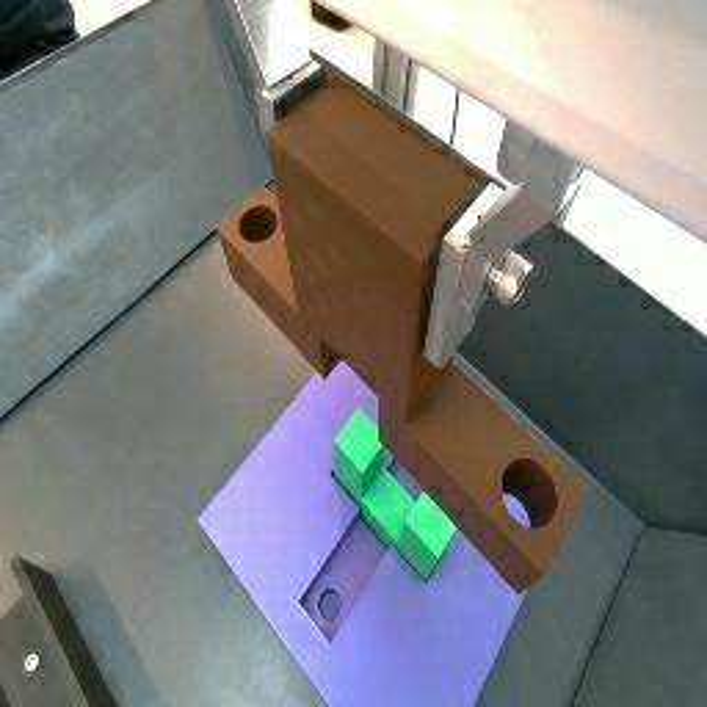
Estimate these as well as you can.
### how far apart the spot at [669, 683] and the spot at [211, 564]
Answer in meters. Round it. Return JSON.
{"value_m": 0.37}

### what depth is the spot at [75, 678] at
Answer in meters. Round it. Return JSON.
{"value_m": 0.32}

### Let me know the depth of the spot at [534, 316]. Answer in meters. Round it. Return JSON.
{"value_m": 0.42}

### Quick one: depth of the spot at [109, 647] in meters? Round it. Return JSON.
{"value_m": 0.37}

